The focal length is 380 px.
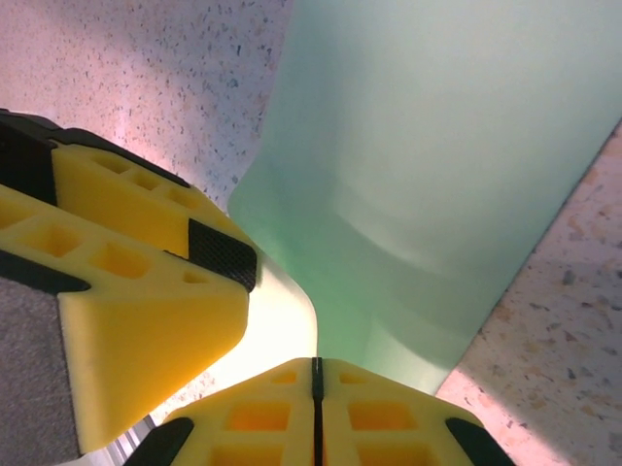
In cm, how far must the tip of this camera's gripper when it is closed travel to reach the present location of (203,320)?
3.2

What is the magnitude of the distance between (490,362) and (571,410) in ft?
0.06

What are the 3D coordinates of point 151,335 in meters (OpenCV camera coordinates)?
(-0.030, 0.019, 0.071)

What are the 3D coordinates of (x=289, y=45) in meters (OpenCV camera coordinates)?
(-0.008, -0.063, 0.123)

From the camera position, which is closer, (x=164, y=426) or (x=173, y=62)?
(x=164, y=426)

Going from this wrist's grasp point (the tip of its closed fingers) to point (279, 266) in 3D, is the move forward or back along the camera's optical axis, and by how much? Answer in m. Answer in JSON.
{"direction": "forward", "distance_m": 0.049}

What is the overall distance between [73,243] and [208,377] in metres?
0.14

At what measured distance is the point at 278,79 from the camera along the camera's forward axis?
0.13m

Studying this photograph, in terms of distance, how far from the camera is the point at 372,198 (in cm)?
10.9

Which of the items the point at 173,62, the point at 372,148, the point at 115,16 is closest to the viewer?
the point at 372,148

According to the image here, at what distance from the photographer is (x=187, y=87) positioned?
0.17 meters

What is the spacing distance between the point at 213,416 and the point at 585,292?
0.248ft

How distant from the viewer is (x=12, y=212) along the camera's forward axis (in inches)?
2.87

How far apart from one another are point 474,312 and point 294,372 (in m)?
0.05

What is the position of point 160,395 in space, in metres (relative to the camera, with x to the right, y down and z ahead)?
(-0.031, 0.033, 0.078)

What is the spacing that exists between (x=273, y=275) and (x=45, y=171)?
7.7 cm

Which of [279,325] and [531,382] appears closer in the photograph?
[531,382]

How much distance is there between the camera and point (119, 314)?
0.212 ft

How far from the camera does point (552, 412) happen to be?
0.08 m

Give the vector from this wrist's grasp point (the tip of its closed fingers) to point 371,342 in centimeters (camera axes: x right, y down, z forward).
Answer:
(1.7, -0.2, 2.4)

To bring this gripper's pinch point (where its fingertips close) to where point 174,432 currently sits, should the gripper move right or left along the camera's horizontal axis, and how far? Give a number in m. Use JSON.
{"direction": "left", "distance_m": 0.023}

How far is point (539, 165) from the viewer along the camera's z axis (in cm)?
7.9

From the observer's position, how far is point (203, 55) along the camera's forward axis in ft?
0.52

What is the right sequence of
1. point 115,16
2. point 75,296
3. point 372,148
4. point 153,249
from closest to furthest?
point 75,296 < point 153,249 < point 372,148 < point 115,16

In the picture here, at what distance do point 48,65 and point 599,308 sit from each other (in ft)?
1.30

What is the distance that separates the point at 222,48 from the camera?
148mm

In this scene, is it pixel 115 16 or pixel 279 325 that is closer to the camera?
pixel 279 325
